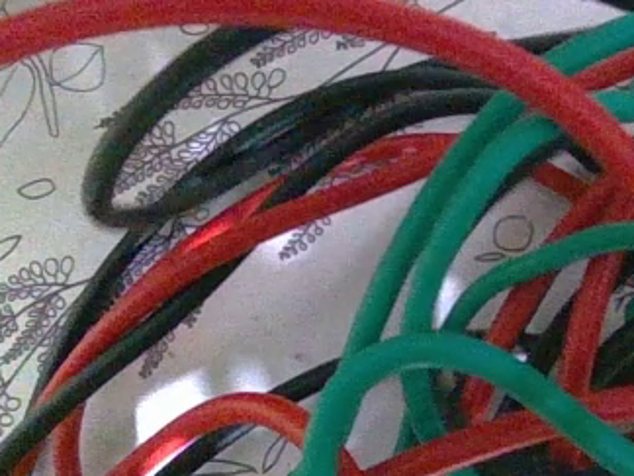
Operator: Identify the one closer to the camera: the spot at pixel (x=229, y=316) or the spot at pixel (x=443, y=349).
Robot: the spot at pixel (x=443, y=349)
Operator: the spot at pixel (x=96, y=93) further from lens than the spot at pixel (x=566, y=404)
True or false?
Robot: true
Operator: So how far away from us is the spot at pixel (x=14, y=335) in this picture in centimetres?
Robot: 11.2 centimetres
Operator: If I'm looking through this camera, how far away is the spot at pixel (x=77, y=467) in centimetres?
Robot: 10.5 centimetres
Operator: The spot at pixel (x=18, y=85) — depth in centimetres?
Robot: 12.2 centimetres
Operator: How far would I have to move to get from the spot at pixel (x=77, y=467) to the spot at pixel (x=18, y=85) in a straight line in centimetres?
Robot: 5.9 centimetres
